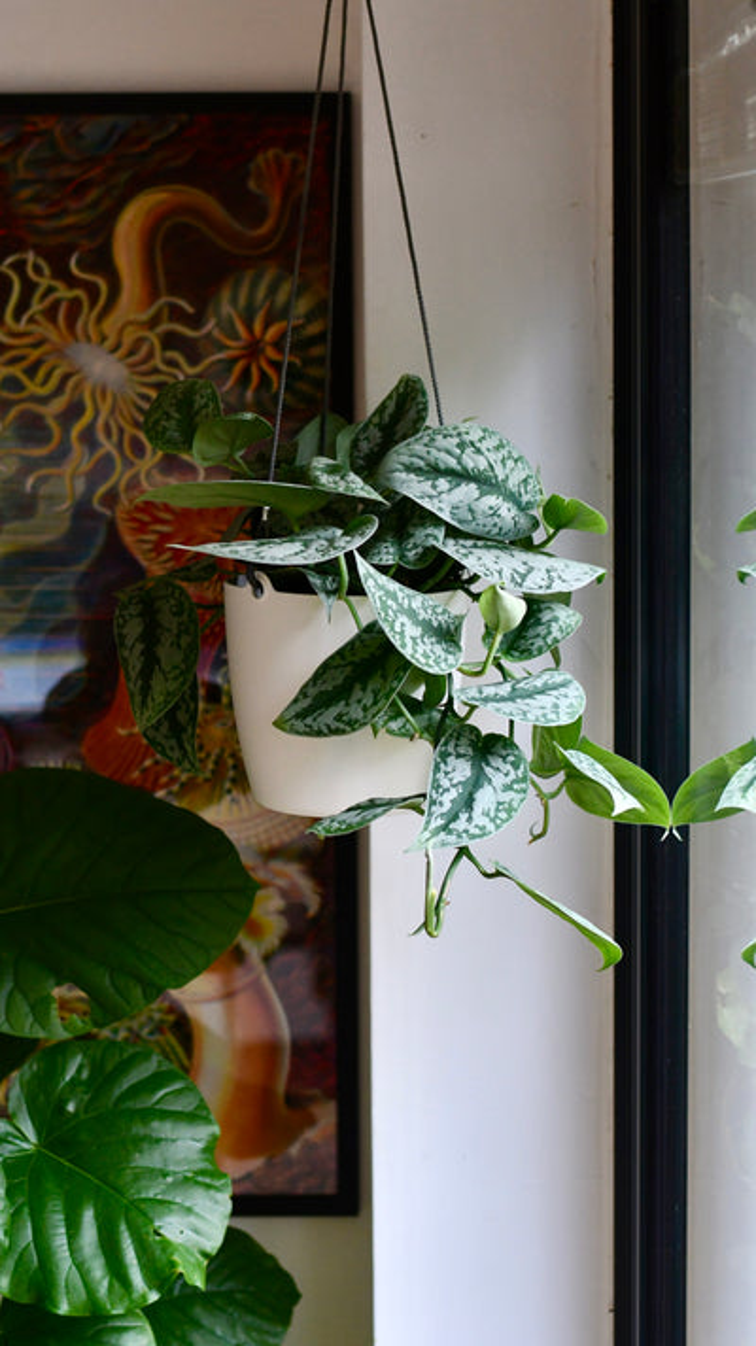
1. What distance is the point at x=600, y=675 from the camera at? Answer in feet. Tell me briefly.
That's 4.1 feet.
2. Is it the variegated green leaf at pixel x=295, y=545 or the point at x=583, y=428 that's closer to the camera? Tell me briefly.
The variegated green leaf at pixel x=295, y=545, by the look of it.
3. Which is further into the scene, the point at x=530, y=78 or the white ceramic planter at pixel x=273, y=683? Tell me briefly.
The farther one is the point at x=530, y=78.
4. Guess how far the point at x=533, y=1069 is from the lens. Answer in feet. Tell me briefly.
Close to 4.3 feet.
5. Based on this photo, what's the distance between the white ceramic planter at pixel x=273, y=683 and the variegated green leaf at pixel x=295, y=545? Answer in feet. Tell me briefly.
I get 0.4 feet.
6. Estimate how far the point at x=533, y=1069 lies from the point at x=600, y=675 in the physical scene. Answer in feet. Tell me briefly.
1.0 feet or so.
